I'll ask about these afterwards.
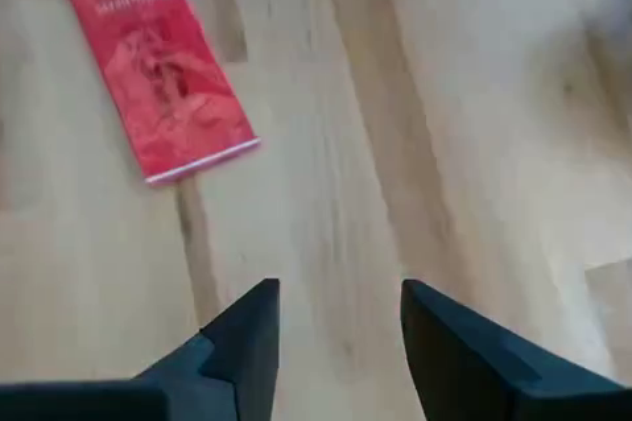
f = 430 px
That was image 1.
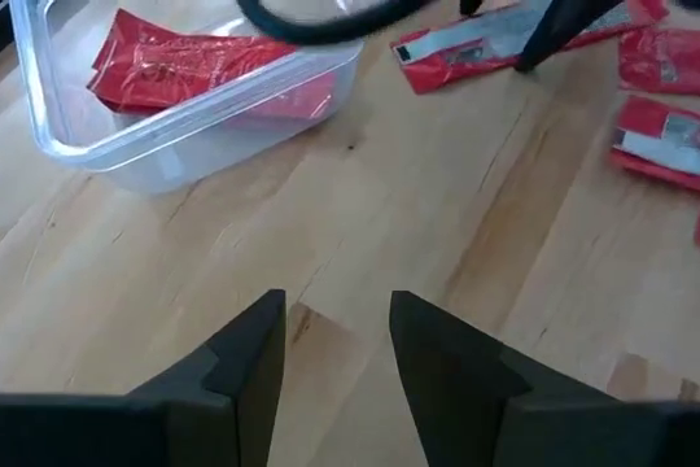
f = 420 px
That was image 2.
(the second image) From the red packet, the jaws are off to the left as seen in the photo.
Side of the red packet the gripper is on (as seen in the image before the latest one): right
